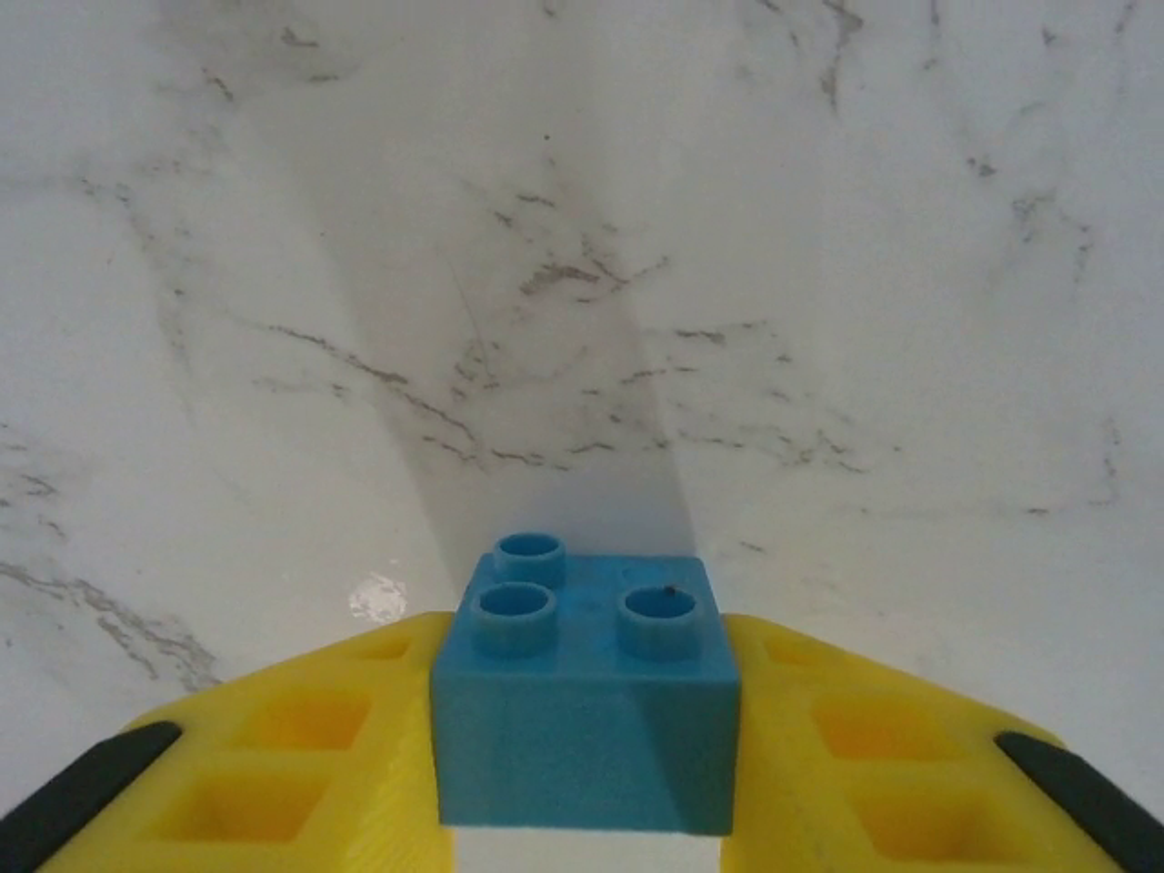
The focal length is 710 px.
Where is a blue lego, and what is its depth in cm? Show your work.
Position in the image: (588, 677)
Endpoints: (431, 676), (738, 688)
Apparent span = √((738 - 431)² + (688 - 676)²) = 307 px
True span ≈ 3.2 cm
Distance from the camera = focal length × true span / apparent span = 710 × 3.2 / 307 = 7.4 cm
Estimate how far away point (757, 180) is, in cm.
9.1
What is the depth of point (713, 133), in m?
0.09
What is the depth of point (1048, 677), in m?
0.10
